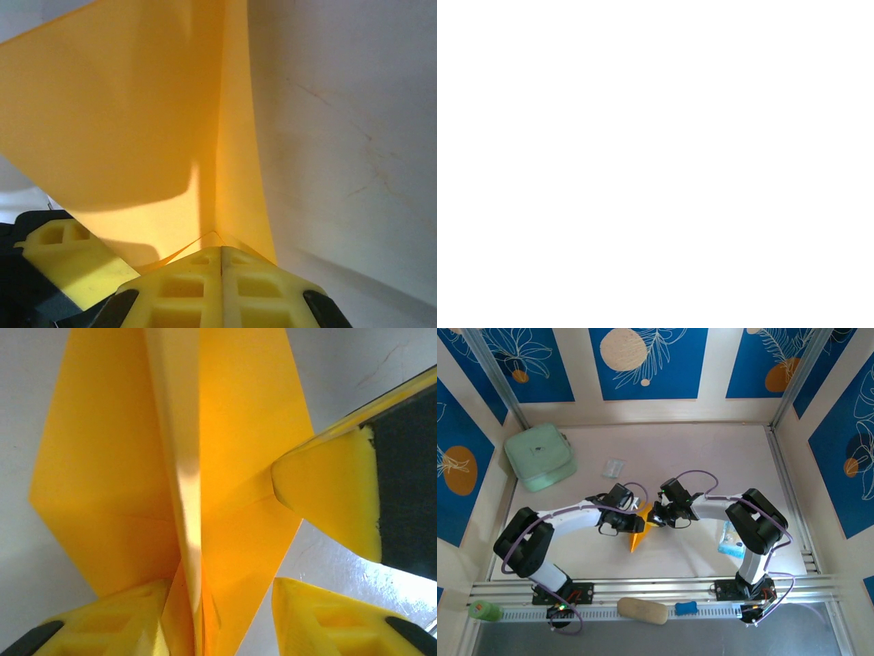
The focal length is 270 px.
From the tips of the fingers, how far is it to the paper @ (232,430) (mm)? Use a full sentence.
The gap between the jaw tips and the paper @ (232,430) is about 61 mm.

